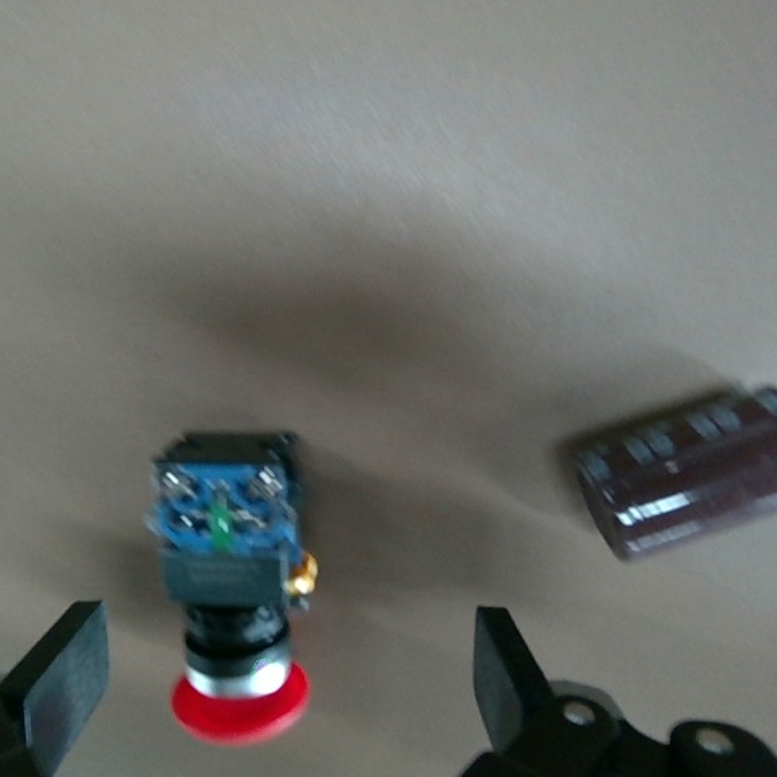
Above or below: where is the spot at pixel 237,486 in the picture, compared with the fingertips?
Above

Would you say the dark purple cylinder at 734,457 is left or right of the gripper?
Right

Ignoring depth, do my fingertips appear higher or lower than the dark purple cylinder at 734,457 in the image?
Lower

